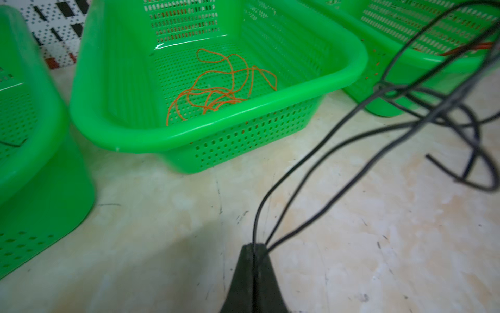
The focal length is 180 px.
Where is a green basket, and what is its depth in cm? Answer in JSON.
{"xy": [169, 27], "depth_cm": 35.4}
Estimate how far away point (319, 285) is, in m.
0.146
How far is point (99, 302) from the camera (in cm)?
13.8
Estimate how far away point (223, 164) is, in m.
0.212
